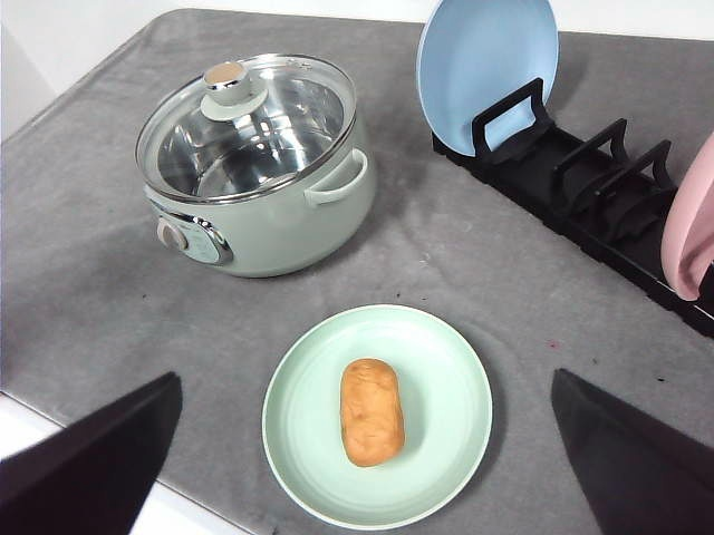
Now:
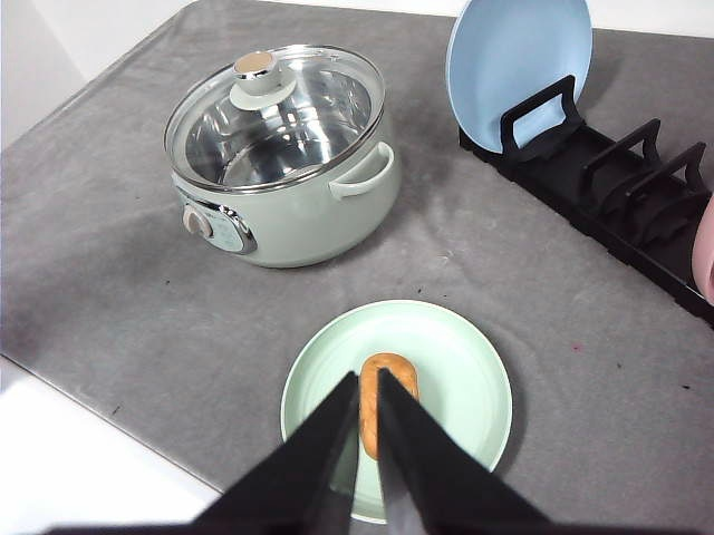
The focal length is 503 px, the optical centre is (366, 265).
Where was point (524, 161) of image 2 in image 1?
[497, 163]
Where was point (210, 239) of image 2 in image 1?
[185, 251]
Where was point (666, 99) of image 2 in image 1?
[632, 99]
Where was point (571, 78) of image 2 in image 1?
[539, 81]
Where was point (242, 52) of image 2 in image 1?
[214, 62]
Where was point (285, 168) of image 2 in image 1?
[260, 177]
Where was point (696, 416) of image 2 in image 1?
[672, 408]
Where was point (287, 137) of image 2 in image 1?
[261, 146]
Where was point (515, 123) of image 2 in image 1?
[487, 126]
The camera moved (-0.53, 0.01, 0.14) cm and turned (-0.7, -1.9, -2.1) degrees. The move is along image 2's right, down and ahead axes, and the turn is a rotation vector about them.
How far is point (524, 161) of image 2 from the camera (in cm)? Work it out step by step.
Match in image 1: (497, 163)
Lens distortion: small
Without the rotation = (497, 163) rotated by (0.7, 1.9, 2.1) degrees = (519, 161)
Shift in x = 519 - 524 = -5 px, too small to triangulate
Depth ≈ 59.6 cm
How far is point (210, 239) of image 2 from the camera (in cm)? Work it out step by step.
Match in image 1: (185, 251)
Lens distortion: small
Without the rotation = (185, 251) rotated by (0.7, 1.9, 2.1) degrees = (204, 239)
Shift in x = 204 - 210 = -6 px, too small to triangulate
Depth ≈ 52.7 cm
